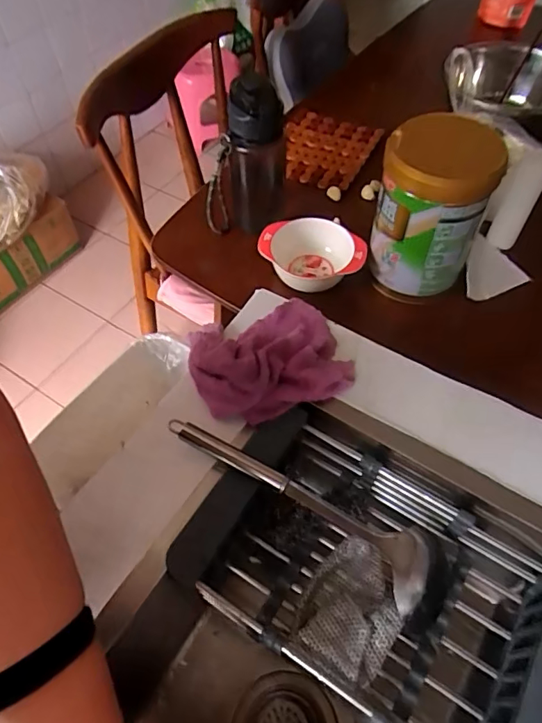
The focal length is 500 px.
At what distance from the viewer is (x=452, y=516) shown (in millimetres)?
476

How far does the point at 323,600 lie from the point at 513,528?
0.630 feet

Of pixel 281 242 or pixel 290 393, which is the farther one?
pixel 281 242

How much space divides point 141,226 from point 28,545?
83.8cm

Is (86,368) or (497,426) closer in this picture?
(497,426)

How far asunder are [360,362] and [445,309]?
19.8 centimetres

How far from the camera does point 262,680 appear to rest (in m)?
0.553

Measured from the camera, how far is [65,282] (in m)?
1.878

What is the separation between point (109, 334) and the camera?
1.758 metres

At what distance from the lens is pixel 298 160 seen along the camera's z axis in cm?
90.5

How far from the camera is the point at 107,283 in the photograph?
1.882 metres

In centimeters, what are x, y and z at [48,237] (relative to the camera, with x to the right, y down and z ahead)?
(-79.5, -44.3, 177.5)

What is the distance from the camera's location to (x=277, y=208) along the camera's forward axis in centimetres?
87.3

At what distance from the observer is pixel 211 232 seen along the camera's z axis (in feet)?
2.491

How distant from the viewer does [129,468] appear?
1.572 ft

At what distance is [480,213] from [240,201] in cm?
36.0

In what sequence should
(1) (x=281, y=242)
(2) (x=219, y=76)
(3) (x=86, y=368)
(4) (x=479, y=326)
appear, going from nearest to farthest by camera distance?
(4) (x=479, y=326) < (1) (x=281, y=242) < (2) (x=219, y=76) < (3) (x=86, y=368)

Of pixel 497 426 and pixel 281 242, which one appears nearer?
pixel 497 426

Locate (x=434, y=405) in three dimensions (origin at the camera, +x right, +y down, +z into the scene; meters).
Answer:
(0.174, 0.047, 0.528)

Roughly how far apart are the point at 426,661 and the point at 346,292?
1.510ft

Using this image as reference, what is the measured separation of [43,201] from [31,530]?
1.645 meters

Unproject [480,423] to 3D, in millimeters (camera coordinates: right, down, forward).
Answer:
(219, 65, 519)

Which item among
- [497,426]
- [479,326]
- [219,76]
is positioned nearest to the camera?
[497,426]
